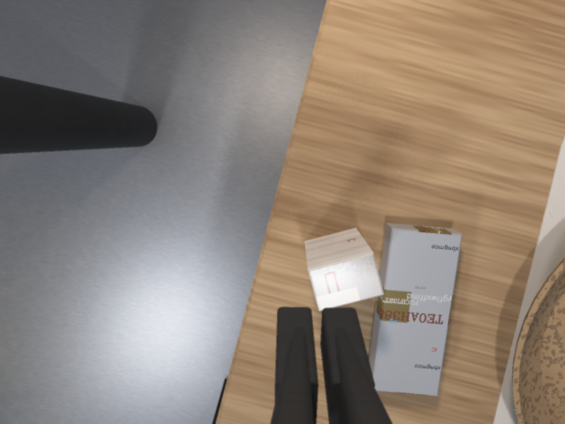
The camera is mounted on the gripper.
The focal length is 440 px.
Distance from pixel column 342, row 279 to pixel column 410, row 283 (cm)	6 cm
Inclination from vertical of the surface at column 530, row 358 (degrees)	56 degrees
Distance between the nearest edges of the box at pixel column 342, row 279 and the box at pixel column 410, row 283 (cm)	1 cm
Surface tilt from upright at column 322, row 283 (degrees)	90 degrees
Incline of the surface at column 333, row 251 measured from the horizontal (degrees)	90 degrees
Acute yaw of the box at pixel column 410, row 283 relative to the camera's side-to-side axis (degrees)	85 degrees
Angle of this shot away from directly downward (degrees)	10 degrees
